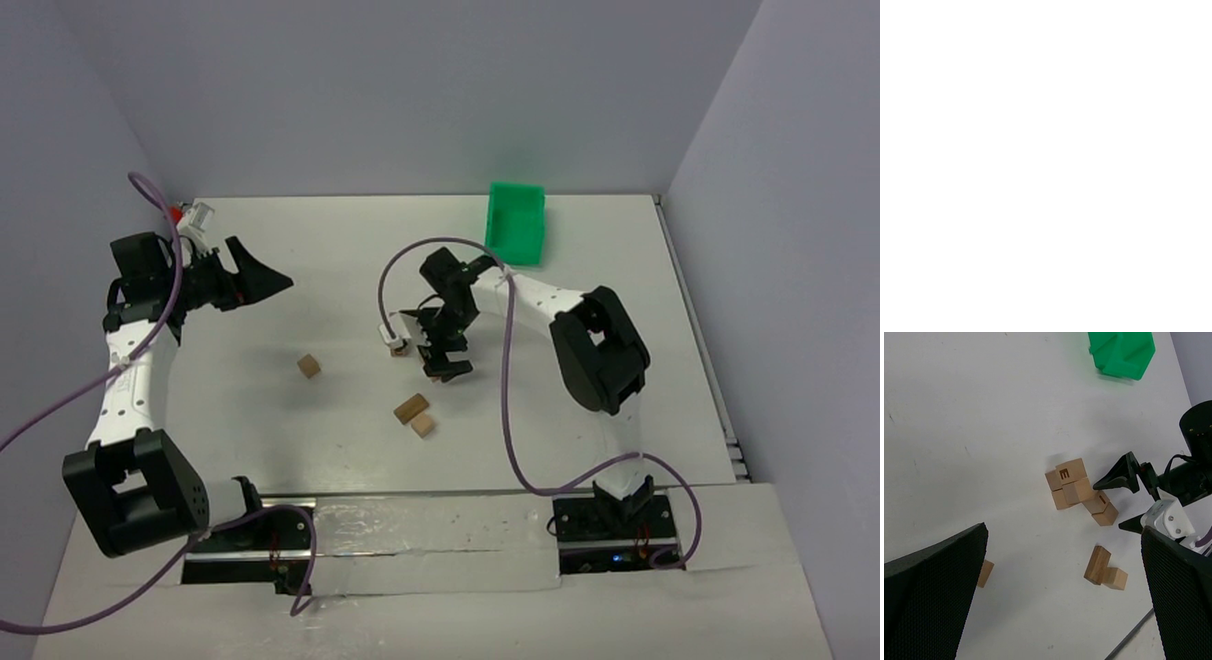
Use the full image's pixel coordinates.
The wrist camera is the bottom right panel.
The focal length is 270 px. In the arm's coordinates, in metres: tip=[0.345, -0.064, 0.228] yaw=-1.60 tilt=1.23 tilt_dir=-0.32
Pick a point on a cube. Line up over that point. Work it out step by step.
Cube: at (1115, 578)
Where the gripper would land: (951, 546)
Error right in the picture ≈ 0.260 m
Error up in the picture ≈ -0.040 m
Picture right, in the arm's axes = (cos(yaw), sin(yaw)) = (cos(-1.60), sin(-1.60)) = (-0.029, -1.000)
Picture up, in the arm's axes = (-sin(yaw), cos(yaw)) = (1.000, -0.029)
Move = error right × picture right + error up × picture up = 0.260 × (-0.029, -1.000) + (-0.040) × (1.000, -0.029) = (-0.048, -0.259) m
New position = tip + move = (0.345, -0.064) + (-0.048, -0.259) = (0.297, -0.323) m
Distance to move = √((-0.048)² + (-0.259)²) = 0.263 m
Already lined up (within 0.02 m)? 0.263 ≥ 0.02, so no
